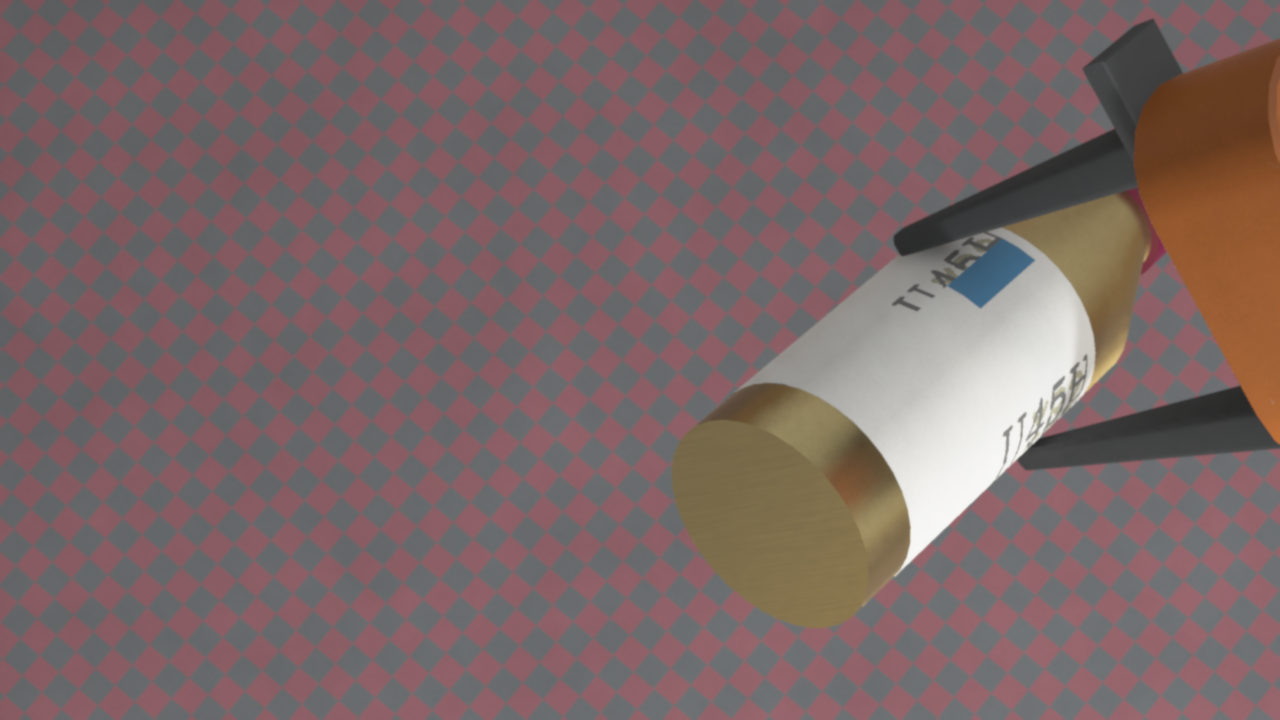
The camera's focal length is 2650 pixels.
Question: Tell me how far into the scene the spot at column 860, row 25 sits, measured from the camera. I need it in meters.
Answer: 0.934

Question: Compute the depth of the bottle @ column 907, row 406 in camera coordinates. I need it in meters.
Answer: 0.547

Question: What's the front-to-back distance from the spot at column 1243, row 245 to the spot at column 881, row 250, relative to the camera? I need it in meters.
Answer: 0.423

Question: Find how much deeper the spot at column 601, row 528 is than the spot at column 1254, row 169 in this image. I need it in meters.
Answer: 0.421

Question: Tell me the distance from the viewpoint to the spot at column 698, row 124. I need it in meters.
Answer: 0.930

